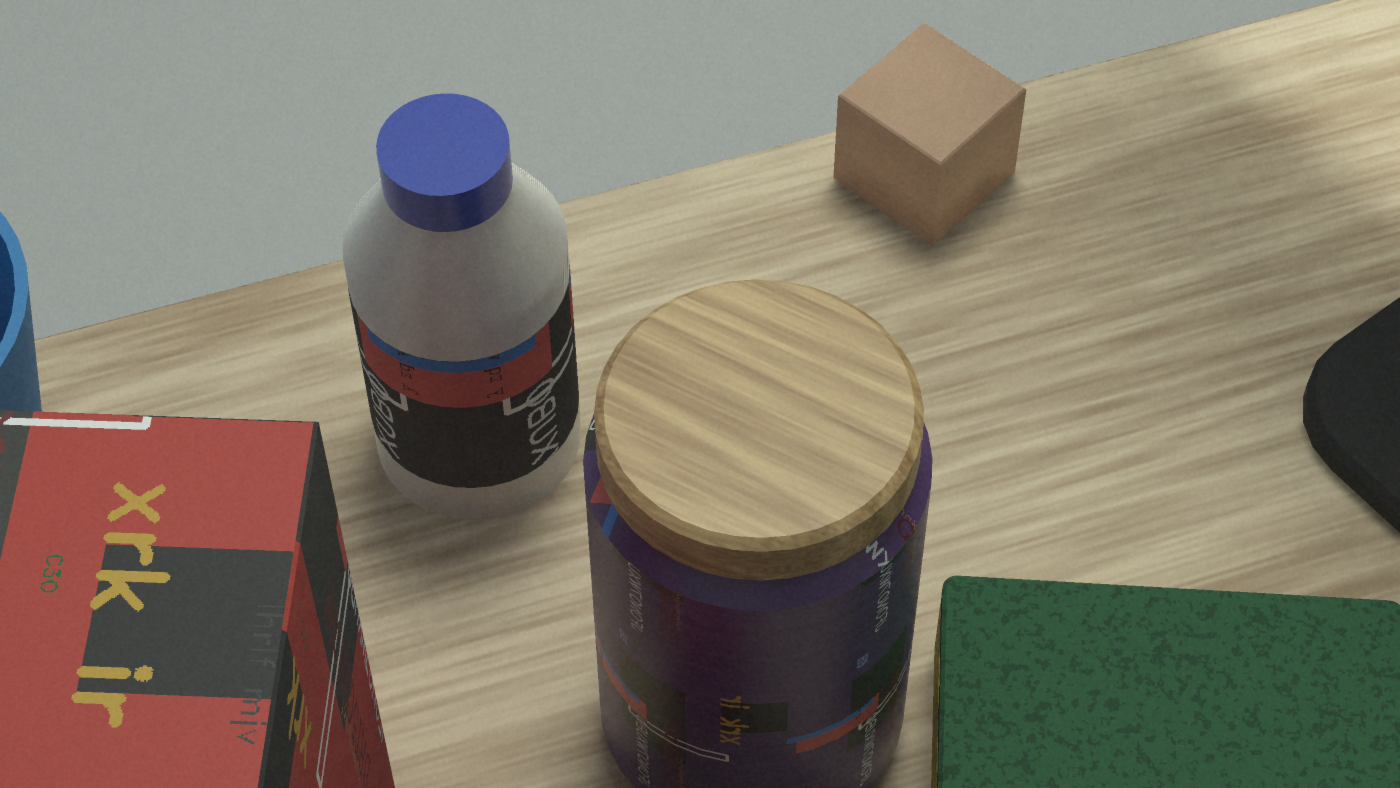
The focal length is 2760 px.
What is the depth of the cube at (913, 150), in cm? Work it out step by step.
Real size ≈ 4.9 cm
Opposite edges: (875, 206), (978, 58)
Size in the image = √((978 − 875)² + (206 − 58)²) = 180 px
Distance = focal length × real size / size in the image = 2760 × 4.9 / 180 = 75.1 cm
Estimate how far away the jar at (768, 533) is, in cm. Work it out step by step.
Real size ≈ 7.0 cm
Opposite edges: (588, 533), (925, 533)
Size in the image = 925 − 588 = 337 px
Distance = focal length × real size / size in the image = 2760 × 7.0 / 337 = 57.3 cm
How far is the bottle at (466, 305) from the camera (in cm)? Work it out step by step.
Real size ≈ 5.2 cm
Opposite edges: (353, 315), (571, 297)
Size in the image = √((571 − 353)² + (315 − 297)²) = 219 px
Distance = focal length × real size / size in the image = 2760 × 5.2 / 219 = 65.5 cm
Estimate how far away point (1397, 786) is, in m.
0.621
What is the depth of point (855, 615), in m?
0.570
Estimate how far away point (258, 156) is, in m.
1.678
